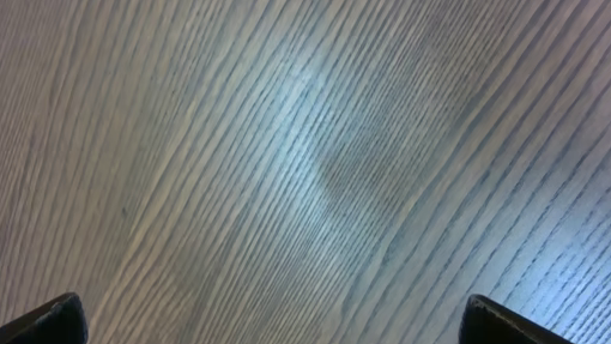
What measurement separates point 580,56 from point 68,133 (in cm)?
35.3

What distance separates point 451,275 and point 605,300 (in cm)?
8.4

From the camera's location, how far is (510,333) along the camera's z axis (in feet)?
0.260

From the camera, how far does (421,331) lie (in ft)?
0.866

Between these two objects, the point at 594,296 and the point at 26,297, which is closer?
the point at 594,296

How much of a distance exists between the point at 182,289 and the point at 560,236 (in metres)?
0.257

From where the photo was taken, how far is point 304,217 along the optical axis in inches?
10.61

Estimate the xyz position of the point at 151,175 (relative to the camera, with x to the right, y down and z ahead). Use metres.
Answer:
(-0.118, 0.003, 0.289)

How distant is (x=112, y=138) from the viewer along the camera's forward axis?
0.292 metres

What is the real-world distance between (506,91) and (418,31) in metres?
0.062

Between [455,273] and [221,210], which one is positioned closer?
[455,273]

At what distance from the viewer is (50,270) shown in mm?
321

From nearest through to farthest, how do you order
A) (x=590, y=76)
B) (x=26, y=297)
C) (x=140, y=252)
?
1. (x=590, y=76)
2. (x=140, y=252)
3. (x=26, y=297)

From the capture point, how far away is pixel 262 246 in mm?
278

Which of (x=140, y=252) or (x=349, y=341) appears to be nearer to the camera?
(x=349, y=341)

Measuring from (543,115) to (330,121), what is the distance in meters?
0.122

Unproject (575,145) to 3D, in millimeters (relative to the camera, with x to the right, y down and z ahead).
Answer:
(152, -15, 233)

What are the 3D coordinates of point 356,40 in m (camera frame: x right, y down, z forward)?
(0.032, -0.083, 0.249)

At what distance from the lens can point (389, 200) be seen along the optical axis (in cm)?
25.7

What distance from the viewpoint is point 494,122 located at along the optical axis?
240 mm

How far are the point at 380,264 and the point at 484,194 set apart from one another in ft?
0.255

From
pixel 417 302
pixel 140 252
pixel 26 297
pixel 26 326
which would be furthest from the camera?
pixel 26 297

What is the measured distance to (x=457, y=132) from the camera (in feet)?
0.801
